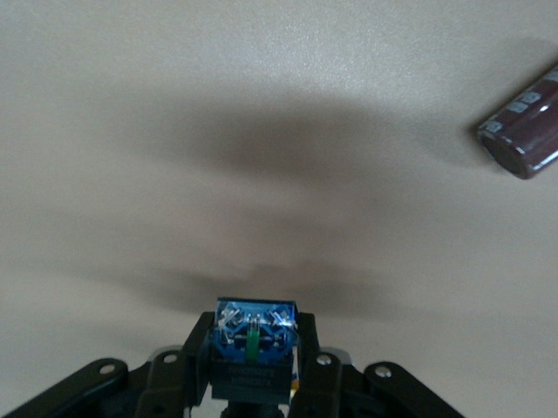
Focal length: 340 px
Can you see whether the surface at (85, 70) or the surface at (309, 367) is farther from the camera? surface at (85, 70)
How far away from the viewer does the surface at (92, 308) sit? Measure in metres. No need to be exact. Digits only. 0.21
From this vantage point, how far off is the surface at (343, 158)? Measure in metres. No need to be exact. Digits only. 0.16
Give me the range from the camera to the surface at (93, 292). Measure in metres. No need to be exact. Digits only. 0.20
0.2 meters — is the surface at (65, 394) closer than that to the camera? yes
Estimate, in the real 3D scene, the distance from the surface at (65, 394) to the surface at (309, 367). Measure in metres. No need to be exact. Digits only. 0.07
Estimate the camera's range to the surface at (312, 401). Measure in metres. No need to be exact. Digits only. 0.09
